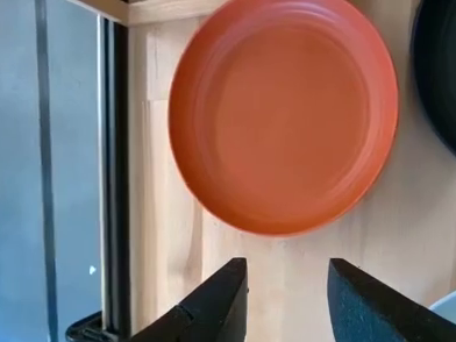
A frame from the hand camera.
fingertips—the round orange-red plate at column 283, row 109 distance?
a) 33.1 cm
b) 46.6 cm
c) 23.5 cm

c)

